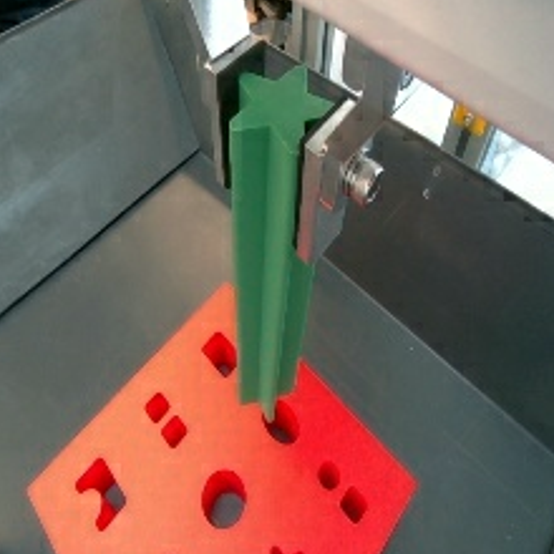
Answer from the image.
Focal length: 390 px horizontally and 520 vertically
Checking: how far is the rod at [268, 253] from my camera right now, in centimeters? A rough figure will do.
15
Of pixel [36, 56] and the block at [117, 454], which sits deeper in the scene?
pixel [36, 56]
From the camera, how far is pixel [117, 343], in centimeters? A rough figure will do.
43
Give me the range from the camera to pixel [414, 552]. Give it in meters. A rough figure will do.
0.35
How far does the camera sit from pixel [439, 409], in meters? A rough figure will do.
0.41
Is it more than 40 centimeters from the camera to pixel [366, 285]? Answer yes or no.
Yes
